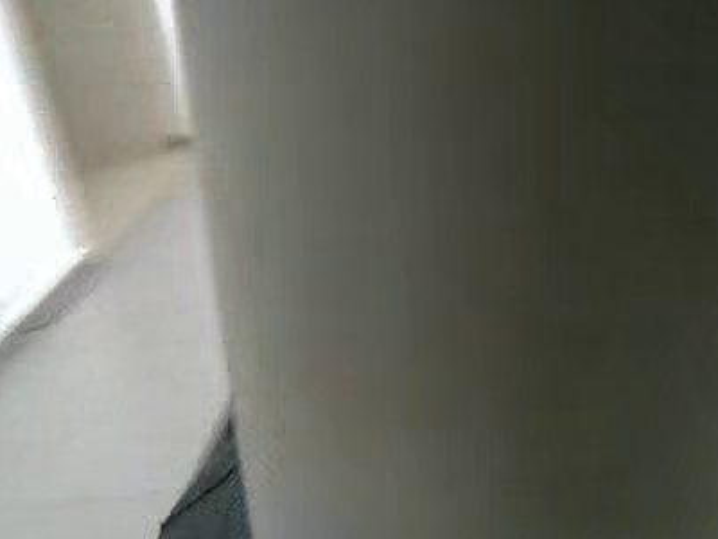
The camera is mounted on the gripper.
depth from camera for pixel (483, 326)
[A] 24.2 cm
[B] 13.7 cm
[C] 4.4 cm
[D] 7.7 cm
C
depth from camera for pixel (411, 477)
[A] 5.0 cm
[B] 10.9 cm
A
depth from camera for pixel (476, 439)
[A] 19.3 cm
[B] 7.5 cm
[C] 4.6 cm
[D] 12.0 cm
C
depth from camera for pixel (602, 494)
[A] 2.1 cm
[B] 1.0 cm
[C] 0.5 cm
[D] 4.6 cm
D
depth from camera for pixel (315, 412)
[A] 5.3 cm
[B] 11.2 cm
A
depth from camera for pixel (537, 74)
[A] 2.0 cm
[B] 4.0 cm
B
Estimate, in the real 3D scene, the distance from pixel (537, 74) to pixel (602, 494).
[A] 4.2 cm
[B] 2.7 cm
B
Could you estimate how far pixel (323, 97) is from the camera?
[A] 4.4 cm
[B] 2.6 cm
A
